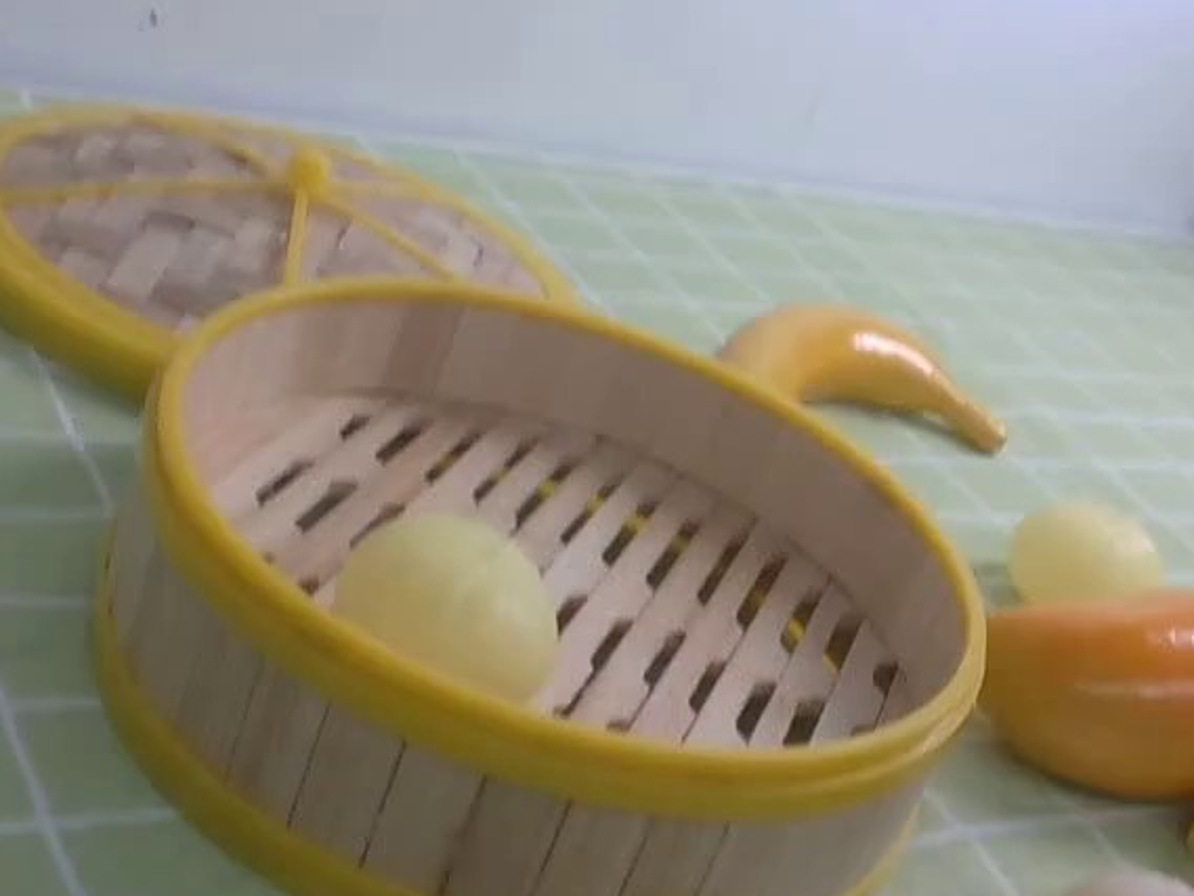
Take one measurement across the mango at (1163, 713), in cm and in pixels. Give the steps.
Physical span ≈ 5.9 cm
Opposite edges: (1149, 592), (1174, 798)
Span in pixels = √((1174 − 1149)² + (798 − 592)²) = 208 px
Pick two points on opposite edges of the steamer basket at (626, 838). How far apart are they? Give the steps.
Physical span ≈ 19.0 cm
Opposite edges: (131, 493), (920, 786)
Span in pixels = √((920 − 131)² + (786 − 493)²) = 842 px
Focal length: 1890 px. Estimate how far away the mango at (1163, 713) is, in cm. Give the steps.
Depth = focal length × physical span / span in pixels = 1890 × 5.9 / 208 = 53.6 cm
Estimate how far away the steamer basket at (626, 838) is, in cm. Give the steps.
Depth = focal length × physical span / span in pixels = 1890 × 19.0 / 842 = 42.6 cm
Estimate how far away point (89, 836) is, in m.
0.403
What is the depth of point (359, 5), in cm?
79.0
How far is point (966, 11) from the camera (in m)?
0.960
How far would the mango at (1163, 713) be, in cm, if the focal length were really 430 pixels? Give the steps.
Depth = focal length × physical span / span in pixels = 430 × 5.9 / 208 = 12.2 cm
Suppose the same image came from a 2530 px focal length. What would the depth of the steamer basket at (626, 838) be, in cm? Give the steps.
Depth = focal length × physical span / span in pixels = 2530 × 19.0 / 842 = 57.1 cm
